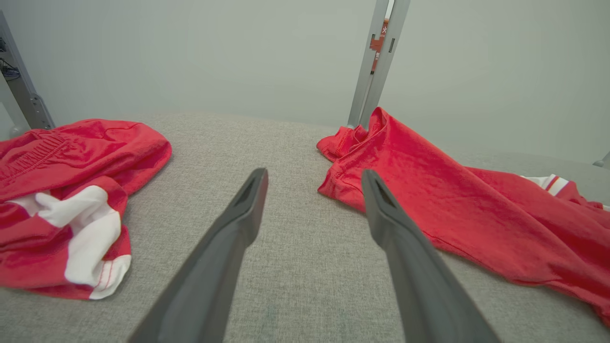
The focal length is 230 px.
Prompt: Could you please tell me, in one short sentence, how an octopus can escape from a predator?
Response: An octopus can squirt a cloud of ink to hide itself while it swims away.

Prompt: Tell me the distance between the camera and pixel <430, 76>. Answer in centimeters. Digits only.
Response: 64.9

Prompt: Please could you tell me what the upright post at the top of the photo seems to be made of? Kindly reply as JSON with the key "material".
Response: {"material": "metal"}

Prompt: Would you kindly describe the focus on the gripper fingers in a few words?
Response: Blurry and out of focus.

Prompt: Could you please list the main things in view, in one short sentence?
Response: There are red garments, some with white parts, on a grey surface, along with two dark gripper fingers, metal posts and a pale backdrop.

